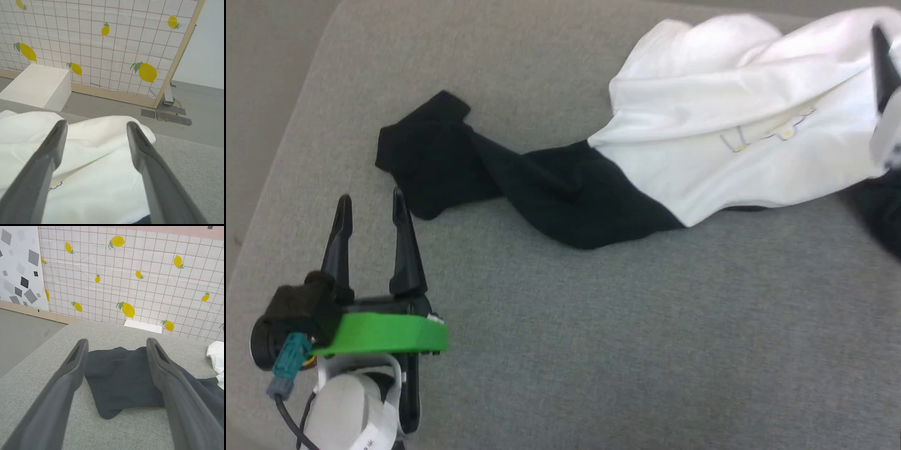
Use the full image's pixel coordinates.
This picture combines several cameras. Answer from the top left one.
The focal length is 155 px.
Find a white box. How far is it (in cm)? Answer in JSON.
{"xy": [38, 86], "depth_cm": 69.7}
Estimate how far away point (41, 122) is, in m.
0.260
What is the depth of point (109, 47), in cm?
65.2
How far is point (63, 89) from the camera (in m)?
0.773
